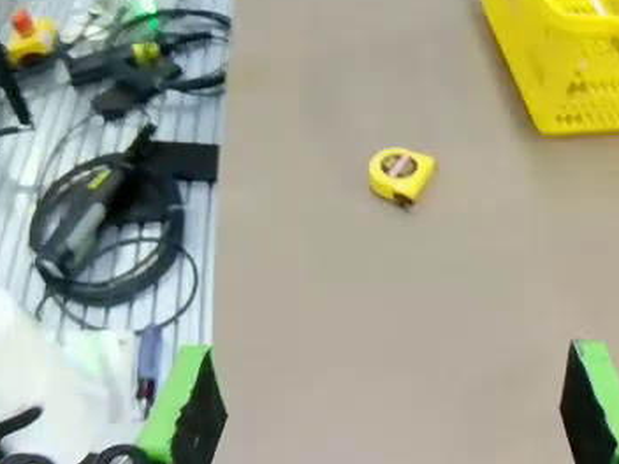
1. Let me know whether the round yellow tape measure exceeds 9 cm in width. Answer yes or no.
no
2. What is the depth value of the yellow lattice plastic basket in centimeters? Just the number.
59.5
